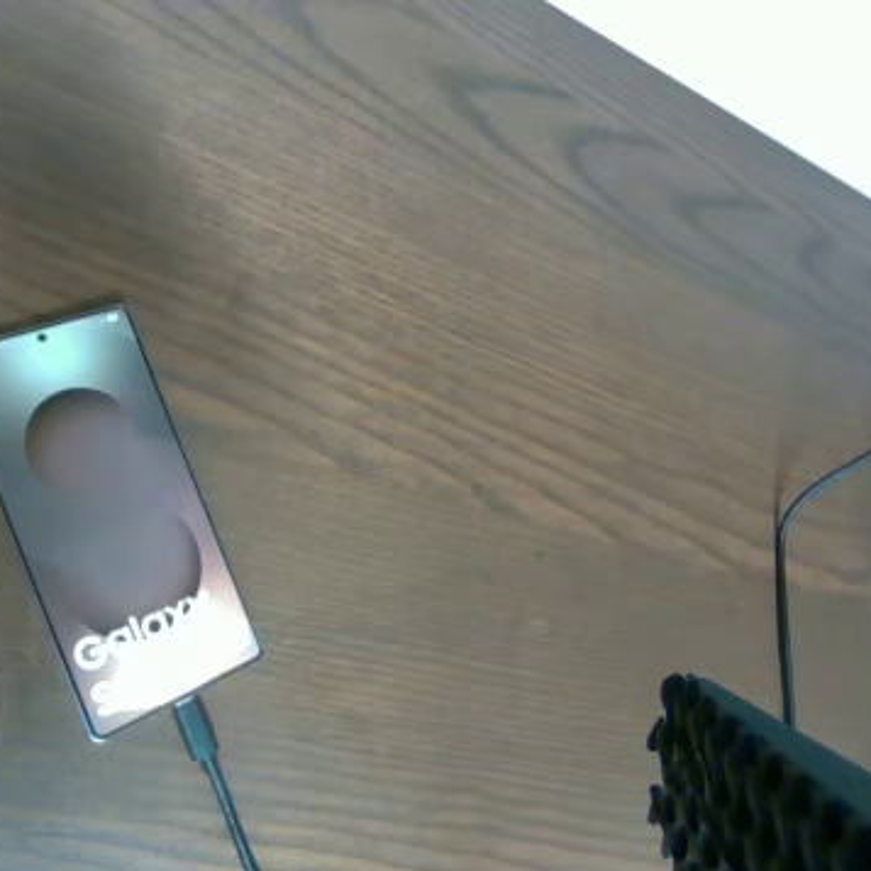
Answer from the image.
The estimate for the length of the phone @ (57,389) is 0.161 m.
The scene depth at the phone @ (57,389) is 0.321 m.
The real width of the phone @ (57,389) is roughly 0.074 m.
